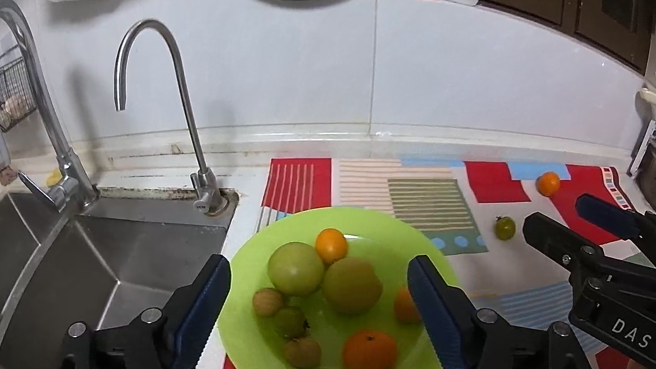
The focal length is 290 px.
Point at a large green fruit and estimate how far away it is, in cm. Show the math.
Position in the image: (295, 265)
Edges: (281, 245), (310, 293)
Span in pixels = sqrt((310 - 281)^2 + (293 - 245)^2) = 56 px
Physical span: about 4.9 cm
Depth = focal length * physical span / span in pixels = 290 * 4.9 / 56 = 25.4 cm
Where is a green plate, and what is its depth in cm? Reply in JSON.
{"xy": [380, 238], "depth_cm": 29.8}
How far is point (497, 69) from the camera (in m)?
0.34
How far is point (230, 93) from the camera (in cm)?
38.2
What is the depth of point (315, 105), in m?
0.39
